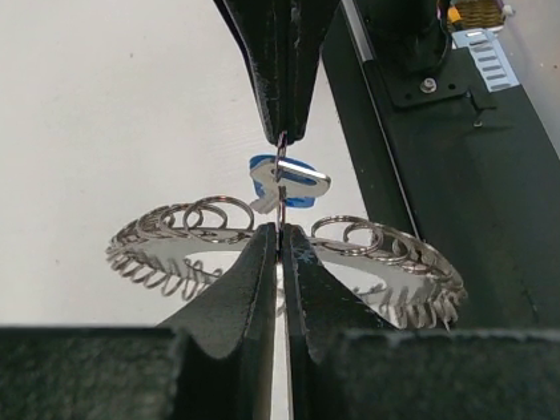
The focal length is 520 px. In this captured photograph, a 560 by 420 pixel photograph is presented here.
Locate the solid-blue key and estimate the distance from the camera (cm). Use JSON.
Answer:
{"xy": [289, 181], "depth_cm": 17.5}

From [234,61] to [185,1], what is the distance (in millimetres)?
98

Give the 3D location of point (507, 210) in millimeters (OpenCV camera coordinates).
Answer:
(183, 0, 417)

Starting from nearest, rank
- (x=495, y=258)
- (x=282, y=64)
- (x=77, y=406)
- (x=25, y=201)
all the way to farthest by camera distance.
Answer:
1. (x=77, y=406)
2. (x=282, y=64)
3. (x=495, y=258)
4. (x=25, y=201)

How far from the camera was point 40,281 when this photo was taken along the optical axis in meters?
0.43

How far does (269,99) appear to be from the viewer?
0.469 feet

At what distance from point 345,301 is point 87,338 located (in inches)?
2.45

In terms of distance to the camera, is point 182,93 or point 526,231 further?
point 182,93

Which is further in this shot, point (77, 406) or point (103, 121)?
point (103, 121)

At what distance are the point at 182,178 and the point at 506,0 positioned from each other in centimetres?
35.8

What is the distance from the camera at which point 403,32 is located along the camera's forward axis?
1.532ft

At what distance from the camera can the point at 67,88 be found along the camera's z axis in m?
0.50

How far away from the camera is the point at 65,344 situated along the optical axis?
0.113 ft

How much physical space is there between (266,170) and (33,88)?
1.385 feet

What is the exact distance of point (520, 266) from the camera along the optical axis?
1.311 ft

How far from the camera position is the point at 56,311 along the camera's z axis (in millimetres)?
420

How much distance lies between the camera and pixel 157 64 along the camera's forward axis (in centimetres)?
50.4

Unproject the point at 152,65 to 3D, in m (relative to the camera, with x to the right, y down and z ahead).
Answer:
(-0.125, -0.142, 0.504)

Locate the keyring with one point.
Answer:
(389,257)
